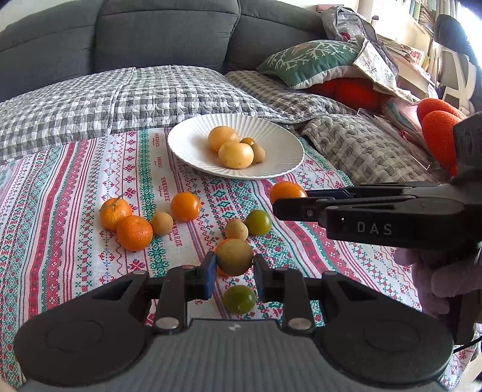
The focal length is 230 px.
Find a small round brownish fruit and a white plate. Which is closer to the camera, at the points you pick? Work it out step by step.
Small round brownish fruit: at (235, 255), depth ≈ 14.8 cm
White plate: at (188, 138), depth ≈ 35.1 cm
Compare the depths: 14.8 < 35.1
Closer to the camera: small round brownish fruit
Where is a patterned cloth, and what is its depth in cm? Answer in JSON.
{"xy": [57, 253], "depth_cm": 18.9}
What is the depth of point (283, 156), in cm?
34.3
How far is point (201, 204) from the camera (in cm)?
28.1
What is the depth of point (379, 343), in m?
0.043
